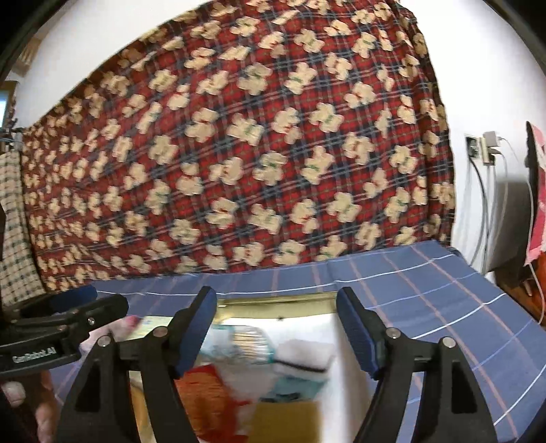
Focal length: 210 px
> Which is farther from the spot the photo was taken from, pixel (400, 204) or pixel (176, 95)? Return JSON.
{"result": "pixel (400, 204)"}
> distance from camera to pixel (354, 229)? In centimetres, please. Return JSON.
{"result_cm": 48.3}
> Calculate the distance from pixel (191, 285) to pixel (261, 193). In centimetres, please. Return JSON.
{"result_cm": 27.7}
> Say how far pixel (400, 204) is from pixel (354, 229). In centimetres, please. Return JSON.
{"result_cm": 14.0}
